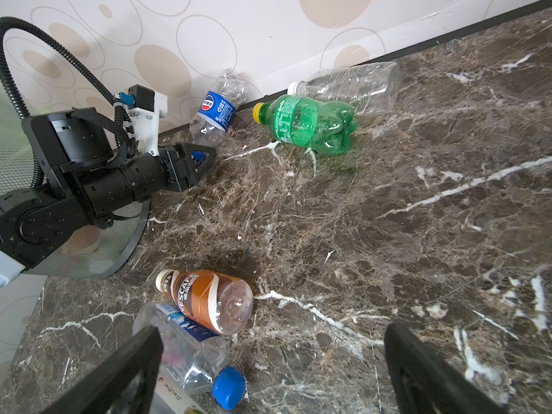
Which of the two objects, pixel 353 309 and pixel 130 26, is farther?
pixel 130 26

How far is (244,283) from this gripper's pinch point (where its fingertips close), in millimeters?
186

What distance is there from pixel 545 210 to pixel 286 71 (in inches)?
15.02

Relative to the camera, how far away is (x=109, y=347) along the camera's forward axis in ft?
1.26

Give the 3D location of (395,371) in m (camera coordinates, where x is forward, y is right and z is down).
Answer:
(0.086, 0.044, 0.056)

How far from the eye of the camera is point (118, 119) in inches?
12.15

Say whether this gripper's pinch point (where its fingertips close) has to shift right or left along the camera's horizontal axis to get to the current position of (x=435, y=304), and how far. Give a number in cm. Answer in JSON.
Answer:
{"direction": "right", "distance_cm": 15.0}

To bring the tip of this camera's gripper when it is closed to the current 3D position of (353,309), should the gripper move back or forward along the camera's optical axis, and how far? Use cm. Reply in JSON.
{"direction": "forward", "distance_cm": 15.0}

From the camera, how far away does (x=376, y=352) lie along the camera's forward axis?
0.23 meters

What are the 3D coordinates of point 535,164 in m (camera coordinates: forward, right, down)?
(0.221, 0.244, -0.038)

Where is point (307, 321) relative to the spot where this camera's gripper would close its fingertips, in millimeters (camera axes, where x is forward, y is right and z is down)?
(167, 38, 70)

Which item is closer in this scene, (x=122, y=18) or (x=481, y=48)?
(x=481, y=48)

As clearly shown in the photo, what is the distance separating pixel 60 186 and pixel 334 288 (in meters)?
0.32

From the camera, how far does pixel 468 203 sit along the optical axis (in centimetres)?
23.3

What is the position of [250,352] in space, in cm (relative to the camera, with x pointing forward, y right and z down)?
(27.8, -3.0, 16.2)

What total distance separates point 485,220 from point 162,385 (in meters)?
0.39

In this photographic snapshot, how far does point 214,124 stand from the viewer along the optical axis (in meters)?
0.41

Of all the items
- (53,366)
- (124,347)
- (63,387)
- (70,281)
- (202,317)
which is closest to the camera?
(124,347)

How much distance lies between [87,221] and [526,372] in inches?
17.12

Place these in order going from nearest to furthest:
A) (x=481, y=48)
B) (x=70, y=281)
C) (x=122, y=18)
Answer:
1. (x=481, y=48)
2. (x=122, y=18)
3. (x=70, y=281)

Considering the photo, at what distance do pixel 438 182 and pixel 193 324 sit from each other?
0.32 meters

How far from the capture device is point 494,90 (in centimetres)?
26.0

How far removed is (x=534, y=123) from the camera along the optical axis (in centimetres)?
23.2

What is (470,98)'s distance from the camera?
0.27 meters

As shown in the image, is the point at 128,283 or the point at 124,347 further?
the point at 128,283

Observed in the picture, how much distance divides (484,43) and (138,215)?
58.0cm

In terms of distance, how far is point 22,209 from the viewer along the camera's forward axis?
0.737 feet
